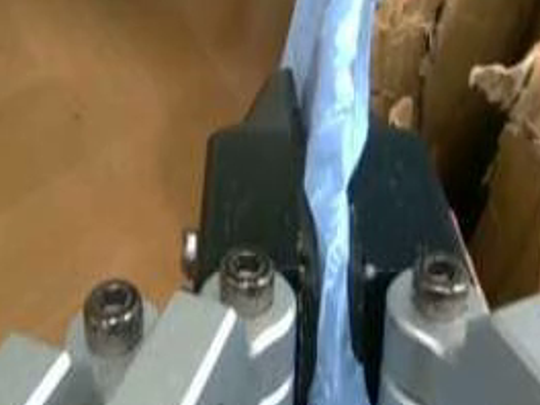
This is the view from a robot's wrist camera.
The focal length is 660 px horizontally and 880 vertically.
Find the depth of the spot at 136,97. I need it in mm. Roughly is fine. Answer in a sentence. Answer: I'd estimate 1121 millimeters.
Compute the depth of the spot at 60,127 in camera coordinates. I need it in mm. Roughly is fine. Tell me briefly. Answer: Looks like 1048 millimeters.
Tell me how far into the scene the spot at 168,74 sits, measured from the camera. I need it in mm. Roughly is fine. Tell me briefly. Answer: 1162 millimeters or so.
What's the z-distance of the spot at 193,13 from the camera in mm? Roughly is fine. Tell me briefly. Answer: 1231 millimeters, roughly.
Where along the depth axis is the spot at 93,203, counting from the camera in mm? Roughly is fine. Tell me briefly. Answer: About 1024 millimeters from the camera.
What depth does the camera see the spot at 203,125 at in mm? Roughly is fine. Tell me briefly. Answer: Depth: 1151 millimeters.
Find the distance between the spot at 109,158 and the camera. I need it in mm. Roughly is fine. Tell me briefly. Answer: Estimated at 1061 millimeters.
